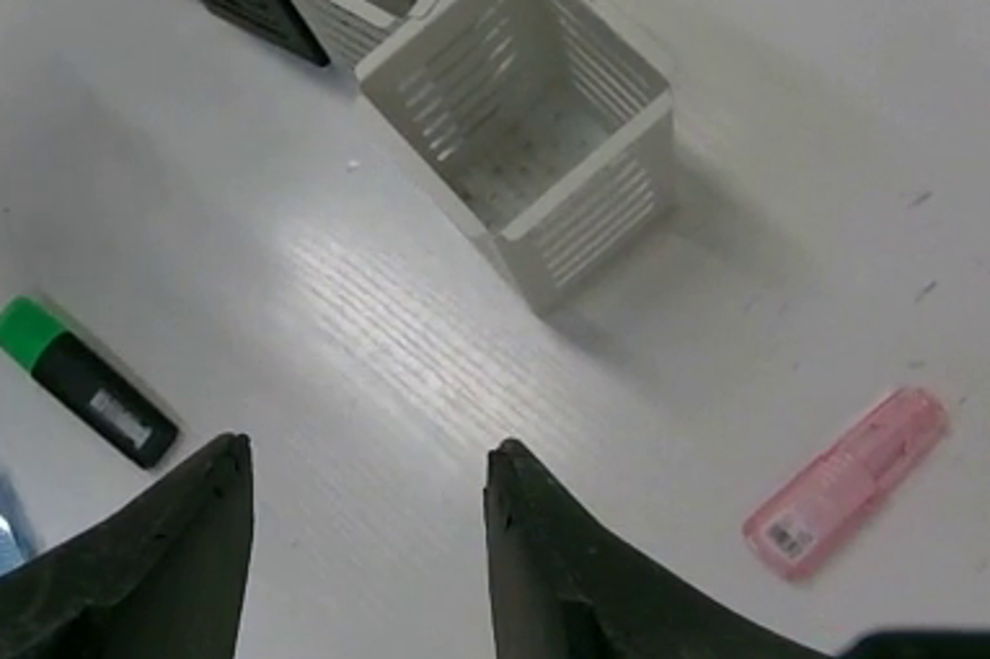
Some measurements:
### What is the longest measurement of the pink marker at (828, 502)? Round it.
3 in

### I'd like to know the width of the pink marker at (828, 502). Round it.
1 in

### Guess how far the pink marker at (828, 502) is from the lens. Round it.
14 in

